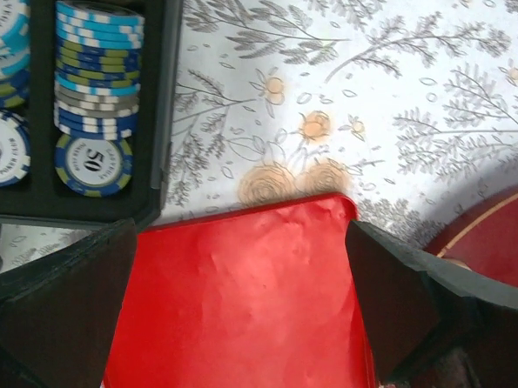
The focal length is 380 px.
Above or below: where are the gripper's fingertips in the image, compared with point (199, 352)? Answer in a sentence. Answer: In the image, the gripper's fingertips are above point (199, 352).
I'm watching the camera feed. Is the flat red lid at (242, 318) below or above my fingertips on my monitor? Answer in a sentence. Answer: The flat red lid at (242, 318) appears below the fingertips in the picture.
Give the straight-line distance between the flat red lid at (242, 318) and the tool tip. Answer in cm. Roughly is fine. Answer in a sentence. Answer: I estimate 15 centimetres.
